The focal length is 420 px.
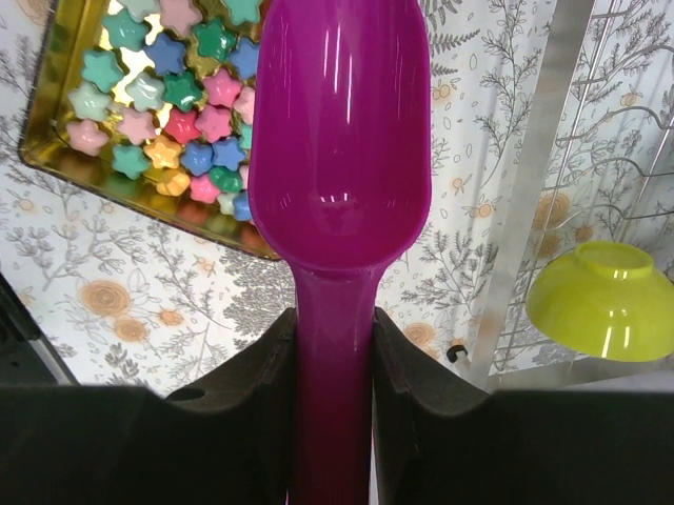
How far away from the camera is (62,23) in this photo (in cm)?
20.7

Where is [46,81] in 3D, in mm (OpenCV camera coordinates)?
(-157, -95, 221)

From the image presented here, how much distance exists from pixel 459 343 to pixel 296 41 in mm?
411

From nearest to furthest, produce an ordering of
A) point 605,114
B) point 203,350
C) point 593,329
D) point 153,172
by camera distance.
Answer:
point 153,172, point 593,329, point 605,114, point 203,350

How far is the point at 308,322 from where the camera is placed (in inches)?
4.63

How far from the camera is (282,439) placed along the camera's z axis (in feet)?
0.307

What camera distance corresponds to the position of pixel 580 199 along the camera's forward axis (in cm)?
37.9

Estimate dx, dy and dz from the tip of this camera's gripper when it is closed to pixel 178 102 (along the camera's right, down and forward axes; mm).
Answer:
(-98, -116, 107)

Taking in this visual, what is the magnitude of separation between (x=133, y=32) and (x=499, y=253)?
294mm

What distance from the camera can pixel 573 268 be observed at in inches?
12.73

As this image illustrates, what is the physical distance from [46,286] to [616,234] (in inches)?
20.78

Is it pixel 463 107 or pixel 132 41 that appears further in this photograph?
pixel 463 107

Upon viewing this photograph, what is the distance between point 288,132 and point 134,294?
292mm

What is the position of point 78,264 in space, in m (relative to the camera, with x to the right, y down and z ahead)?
(-0.209, 0.006, 0.331)

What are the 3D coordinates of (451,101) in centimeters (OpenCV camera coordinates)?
(8.5, -11.6, 30.7)

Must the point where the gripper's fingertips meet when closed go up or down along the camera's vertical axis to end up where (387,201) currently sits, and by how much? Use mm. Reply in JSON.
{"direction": "up", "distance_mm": 36}

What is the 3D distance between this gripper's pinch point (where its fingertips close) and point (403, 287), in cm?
26.5

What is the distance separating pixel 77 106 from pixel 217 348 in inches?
9.68

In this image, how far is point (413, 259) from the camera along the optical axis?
386 millimetres

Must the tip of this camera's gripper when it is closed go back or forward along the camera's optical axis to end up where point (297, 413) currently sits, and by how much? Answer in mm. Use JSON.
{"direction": "back", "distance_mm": 32}

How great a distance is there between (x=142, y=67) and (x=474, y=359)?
14.48 inches

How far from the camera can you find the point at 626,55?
30.9cm

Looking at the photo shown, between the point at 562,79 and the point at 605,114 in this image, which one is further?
the point at 605,114

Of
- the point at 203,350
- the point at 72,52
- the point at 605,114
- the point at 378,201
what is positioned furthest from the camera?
the point at 203,350

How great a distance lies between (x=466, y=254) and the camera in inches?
15.50

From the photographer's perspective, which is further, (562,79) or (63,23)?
(562,79)

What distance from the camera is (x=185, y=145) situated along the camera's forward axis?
0.913 ft
